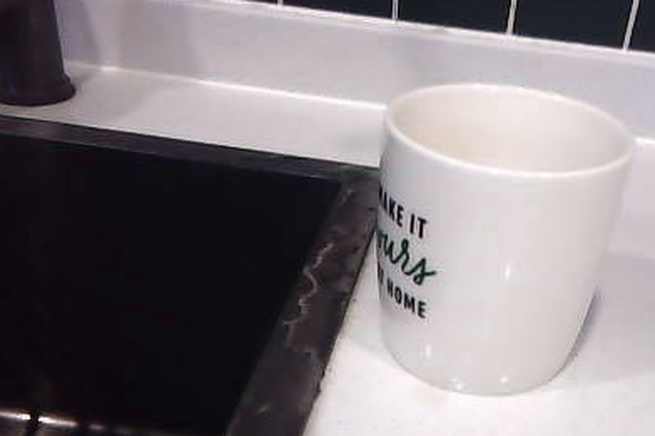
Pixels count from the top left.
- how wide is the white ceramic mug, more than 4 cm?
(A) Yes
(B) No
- (A) Yes
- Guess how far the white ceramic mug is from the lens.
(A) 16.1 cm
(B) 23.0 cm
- (B) 23.0 cm
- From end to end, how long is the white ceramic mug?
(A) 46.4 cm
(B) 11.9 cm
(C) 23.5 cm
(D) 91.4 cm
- (B) 11.9 cm
